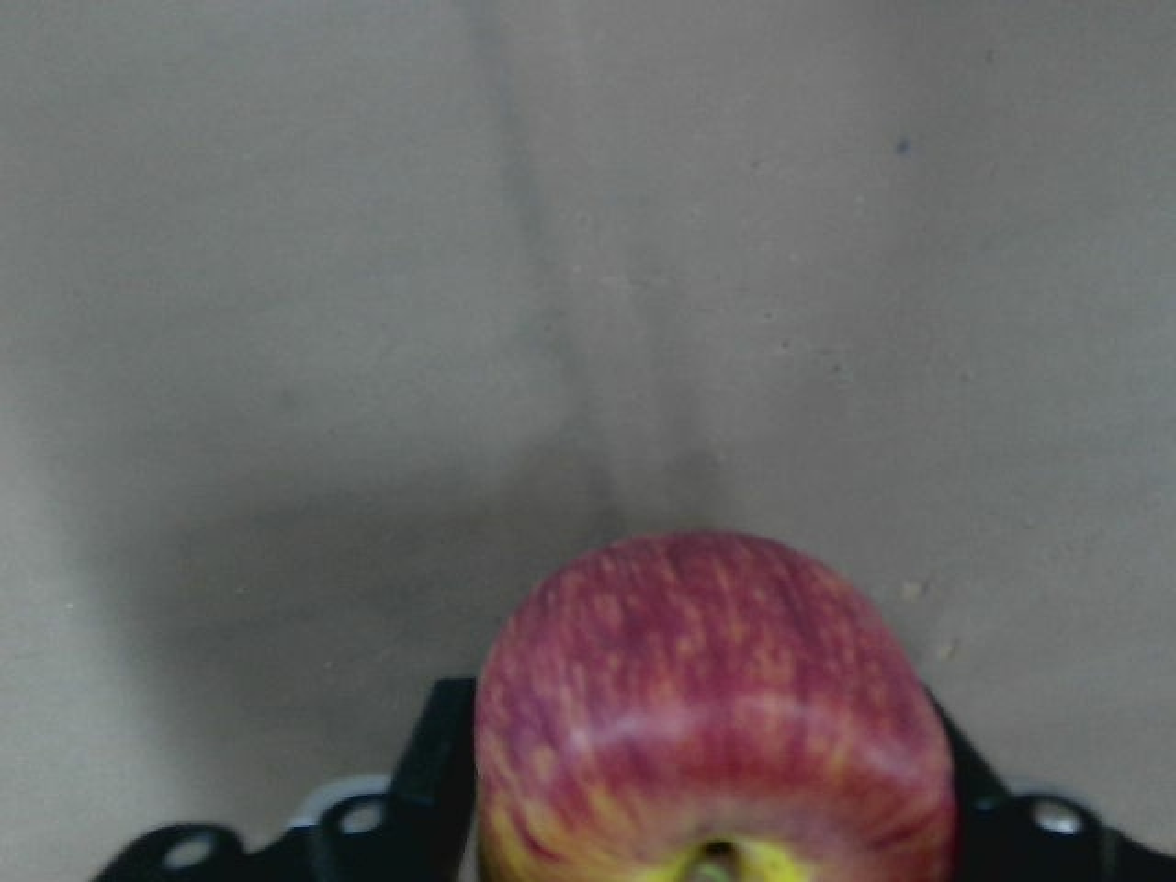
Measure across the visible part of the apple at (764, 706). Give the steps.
Actual span ~ 6.0 cm
Edge pixels: (476, 706), (932, 706)
Span in pixels = 932 - 476 = 456 px
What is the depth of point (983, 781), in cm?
11.1
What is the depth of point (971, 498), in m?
0.153
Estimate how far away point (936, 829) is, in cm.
10.4
